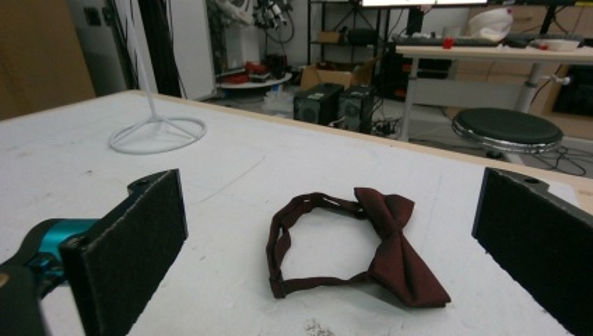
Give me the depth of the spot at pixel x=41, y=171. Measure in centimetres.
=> That's 36.4 cm.
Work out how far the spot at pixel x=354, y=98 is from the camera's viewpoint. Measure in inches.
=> Somewhere near 68.9 in.
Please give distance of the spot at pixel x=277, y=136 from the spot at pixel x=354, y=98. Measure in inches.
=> Somewhere around 55.0 in.
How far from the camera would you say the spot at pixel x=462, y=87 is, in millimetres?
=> Looks like 1656 mm.
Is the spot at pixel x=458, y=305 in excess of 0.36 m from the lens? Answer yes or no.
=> No
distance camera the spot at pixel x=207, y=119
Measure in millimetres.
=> 514 mm from the camera.
